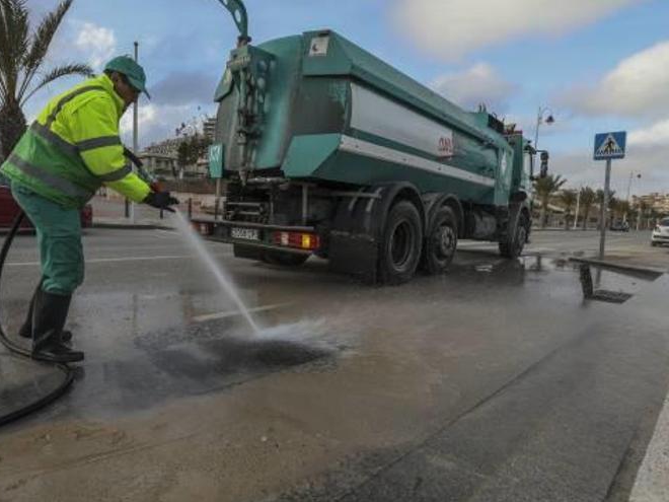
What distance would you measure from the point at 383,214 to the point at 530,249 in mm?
11793

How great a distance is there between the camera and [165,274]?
7.79 meters

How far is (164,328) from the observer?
4911 millimetres

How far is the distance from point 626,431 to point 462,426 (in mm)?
921

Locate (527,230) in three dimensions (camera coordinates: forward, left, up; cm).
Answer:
(1452, -481, 51)

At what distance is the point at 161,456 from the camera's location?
2.61m

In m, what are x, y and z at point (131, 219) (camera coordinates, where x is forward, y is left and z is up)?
(20.14, 7.15, 1.11)

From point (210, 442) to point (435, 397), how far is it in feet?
4.85

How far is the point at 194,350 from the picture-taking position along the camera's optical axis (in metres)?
4.30

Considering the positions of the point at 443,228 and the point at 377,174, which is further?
the point at 443,228

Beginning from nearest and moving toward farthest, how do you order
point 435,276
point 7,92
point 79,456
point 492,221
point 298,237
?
1. point 79,456
2. point 298,237
3. point 435,276
4. point 492,221
5. point 7,92

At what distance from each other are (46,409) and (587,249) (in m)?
19.2

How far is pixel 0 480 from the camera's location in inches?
91.8

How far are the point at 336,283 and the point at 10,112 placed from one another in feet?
41.4

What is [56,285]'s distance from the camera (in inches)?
144

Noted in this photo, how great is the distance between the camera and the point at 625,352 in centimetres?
501

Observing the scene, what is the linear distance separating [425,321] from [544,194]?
6470 centimetres

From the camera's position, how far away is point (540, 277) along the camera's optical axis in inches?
406

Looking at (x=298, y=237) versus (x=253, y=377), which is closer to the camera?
(x=253, y=377)

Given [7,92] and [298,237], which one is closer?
[298,237]

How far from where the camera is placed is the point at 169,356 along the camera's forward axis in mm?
4105

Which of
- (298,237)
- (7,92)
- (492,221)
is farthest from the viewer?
(7,92)

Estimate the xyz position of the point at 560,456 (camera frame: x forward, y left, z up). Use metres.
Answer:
(2.87, -1.11, -1.01)
